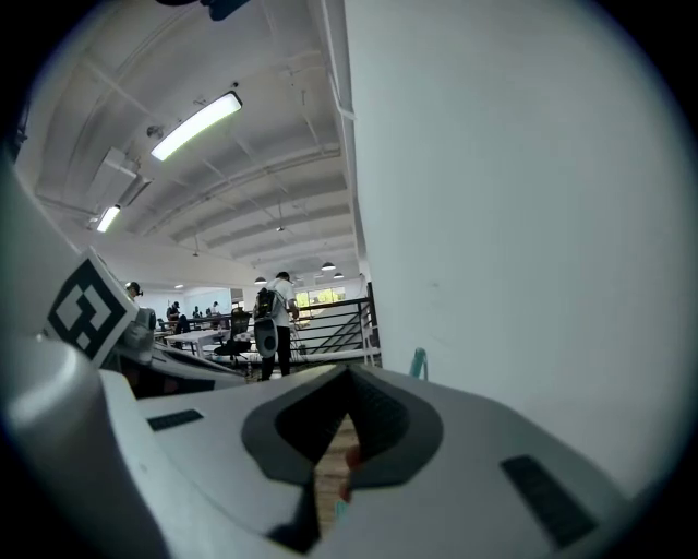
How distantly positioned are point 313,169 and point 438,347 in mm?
3589

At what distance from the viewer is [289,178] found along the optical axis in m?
2.94

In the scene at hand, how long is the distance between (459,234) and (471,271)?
0.04 meters

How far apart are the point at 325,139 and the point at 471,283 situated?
2.88 metres

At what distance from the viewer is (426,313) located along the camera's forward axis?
288mm

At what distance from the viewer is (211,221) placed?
332.6 cm

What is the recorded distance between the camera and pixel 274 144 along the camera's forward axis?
1.93 m

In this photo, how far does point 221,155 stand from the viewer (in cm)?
179.2

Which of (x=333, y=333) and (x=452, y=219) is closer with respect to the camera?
(x=452, y=219)

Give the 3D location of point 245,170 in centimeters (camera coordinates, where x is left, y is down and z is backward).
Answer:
(173.4, -186.0, -217.5)

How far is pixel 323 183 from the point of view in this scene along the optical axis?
3373 millimetres

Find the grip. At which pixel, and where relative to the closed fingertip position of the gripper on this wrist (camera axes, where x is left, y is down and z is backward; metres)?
(417, 361), offset (-0.144, 0.109, -0.193)

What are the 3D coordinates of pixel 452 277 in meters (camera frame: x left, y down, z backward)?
(-0.134, -0.005, -0.194)

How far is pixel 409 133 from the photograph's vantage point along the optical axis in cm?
21.9

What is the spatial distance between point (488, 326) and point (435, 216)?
16.1 cm

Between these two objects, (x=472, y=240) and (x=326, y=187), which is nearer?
(x=472, y=240)

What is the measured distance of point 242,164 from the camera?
206.8 centimetres

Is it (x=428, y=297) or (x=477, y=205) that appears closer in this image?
(x=477, y=205)
